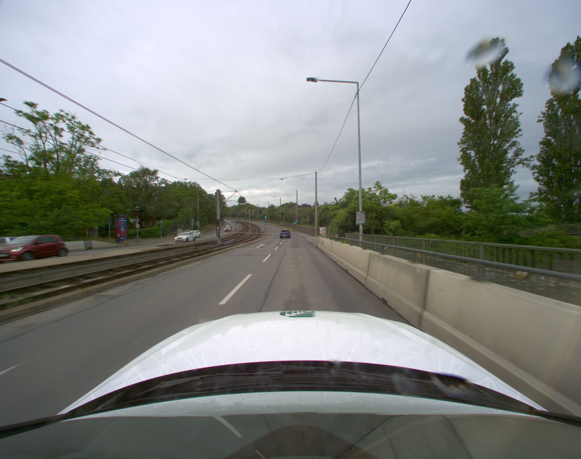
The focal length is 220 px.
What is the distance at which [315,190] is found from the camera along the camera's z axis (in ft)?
124

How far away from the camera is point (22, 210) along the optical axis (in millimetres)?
21758

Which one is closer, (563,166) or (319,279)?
(319,279)

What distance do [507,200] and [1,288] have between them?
3214 centimetres

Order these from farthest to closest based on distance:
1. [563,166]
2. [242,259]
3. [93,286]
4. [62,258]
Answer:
[563,166], [62,258], [242,259], [93,286]

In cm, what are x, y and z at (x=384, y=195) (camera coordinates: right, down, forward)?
(854, -309, 2076)

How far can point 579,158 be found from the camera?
1162 inches

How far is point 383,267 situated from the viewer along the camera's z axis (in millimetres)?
4843

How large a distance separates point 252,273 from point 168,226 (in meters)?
57.4

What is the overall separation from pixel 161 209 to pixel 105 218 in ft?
105

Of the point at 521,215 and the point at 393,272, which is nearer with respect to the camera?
the point at 393,272

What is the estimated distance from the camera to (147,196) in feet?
176

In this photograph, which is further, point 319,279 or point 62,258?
point 62,258

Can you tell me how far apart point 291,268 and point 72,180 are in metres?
28.1

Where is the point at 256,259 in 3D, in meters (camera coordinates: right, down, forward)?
(-1.97, 1.59, 11.29)

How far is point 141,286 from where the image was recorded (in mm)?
6045

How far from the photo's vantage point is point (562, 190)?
3094 cm

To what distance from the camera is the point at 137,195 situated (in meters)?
53.4

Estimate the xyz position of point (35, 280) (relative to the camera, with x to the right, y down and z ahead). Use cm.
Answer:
(-828, 166, 694)

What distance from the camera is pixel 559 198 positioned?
2992cm

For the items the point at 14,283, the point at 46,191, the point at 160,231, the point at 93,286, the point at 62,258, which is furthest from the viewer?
the point at 160,231

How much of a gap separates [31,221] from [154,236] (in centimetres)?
2880

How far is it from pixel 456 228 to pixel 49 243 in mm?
37570
